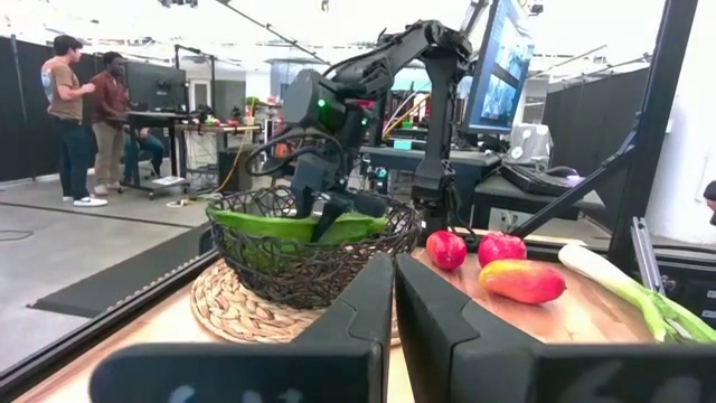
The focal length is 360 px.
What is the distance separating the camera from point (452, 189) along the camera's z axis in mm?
725

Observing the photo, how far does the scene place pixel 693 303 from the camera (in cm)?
63.0

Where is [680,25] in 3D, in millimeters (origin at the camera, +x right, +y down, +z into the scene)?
(506, -285, 569)

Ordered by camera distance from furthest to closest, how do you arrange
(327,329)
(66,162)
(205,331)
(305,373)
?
(66,162) > (205,331) > (327,329) > (305,373)

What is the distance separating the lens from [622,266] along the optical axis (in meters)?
0.652

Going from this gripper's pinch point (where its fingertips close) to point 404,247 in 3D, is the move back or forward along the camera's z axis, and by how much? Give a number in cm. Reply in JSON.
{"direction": "forward", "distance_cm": 33.8}

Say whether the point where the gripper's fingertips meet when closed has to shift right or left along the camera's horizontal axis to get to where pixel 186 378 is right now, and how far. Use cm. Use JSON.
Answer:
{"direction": "left", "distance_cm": 2.7}

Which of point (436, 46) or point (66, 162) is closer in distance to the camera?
point (436, 46)

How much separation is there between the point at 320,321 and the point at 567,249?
697 millimetres

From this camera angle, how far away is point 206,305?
44.5 cm

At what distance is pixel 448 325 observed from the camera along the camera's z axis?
6.4cm

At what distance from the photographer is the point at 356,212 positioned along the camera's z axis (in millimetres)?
469

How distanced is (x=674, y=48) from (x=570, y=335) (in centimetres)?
49.8

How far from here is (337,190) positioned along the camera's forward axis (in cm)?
46.3

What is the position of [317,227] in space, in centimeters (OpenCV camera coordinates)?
(-5.2, 2.7, 42.9)

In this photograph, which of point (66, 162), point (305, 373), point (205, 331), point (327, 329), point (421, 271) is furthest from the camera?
point (66, 162)

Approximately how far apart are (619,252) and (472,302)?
0.738 m

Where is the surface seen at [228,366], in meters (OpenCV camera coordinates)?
(-0.013, 0.016, 0.035)

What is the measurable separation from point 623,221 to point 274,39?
16.762ft

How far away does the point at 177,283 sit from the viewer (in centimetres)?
49.8

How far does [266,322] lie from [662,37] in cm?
74.0

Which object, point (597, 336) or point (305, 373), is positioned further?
point (597, 336)

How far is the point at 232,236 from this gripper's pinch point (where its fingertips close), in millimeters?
343

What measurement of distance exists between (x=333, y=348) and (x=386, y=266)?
60 mm

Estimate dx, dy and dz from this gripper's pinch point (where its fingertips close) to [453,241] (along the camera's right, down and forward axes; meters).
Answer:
(0.148, 0.043, 0.512)

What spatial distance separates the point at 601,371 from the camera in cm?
3.5
